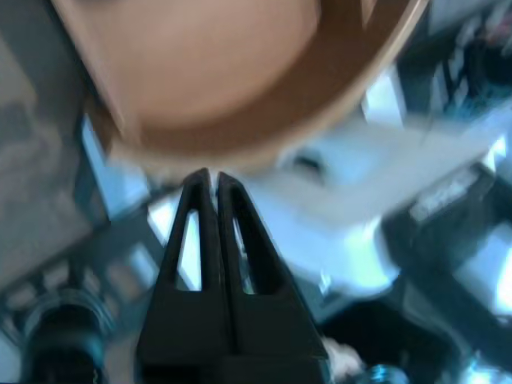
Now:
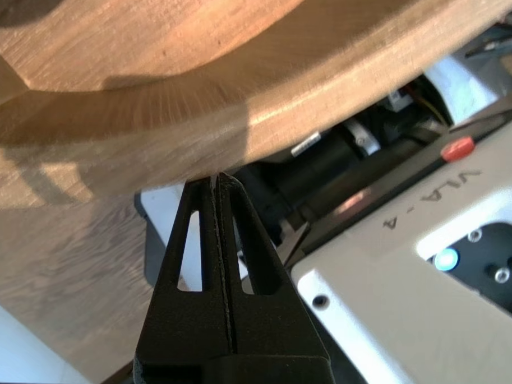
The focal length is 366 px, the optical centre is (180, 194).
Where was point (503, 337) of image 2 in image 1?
[299, 184]
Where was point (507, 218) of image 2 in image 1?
[314, 157]
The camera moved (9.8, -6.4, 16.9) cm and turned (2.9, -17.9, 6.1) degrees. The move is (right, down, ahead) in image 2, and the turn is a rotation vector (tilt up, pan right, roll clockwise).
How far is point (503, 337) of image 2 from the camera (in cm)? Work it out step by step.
Match in image 1: (299, 184)
Lens distortion: too large to triangulate
Depth ≈ 13.1 cm
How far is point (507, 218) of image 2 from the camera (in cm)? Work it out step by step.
Match in image 1: (314, 157)
Lens distortion: too large to triangulate
Depth ≈ 21.4 cm
